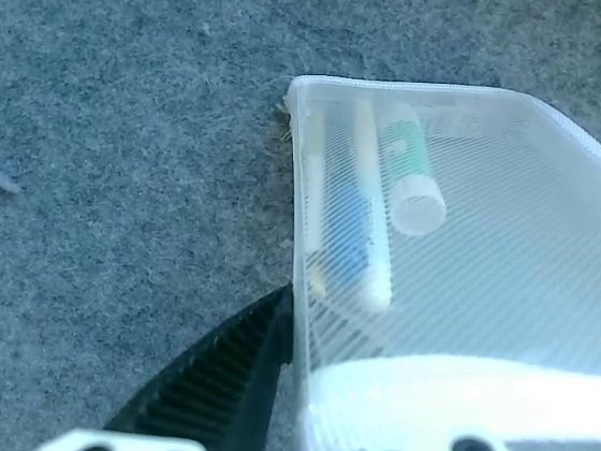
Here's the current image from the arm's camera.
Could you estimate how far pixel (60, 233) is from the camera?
approx. 9.7 in
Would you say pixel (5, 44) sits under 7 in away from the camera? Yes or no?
no
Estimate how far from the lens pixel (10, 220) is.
approx. 9.6 in
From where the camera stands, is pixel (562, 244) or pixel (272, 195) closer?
pixel (562, 244)
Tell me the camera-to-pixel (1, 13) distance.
approx. 9.6 in
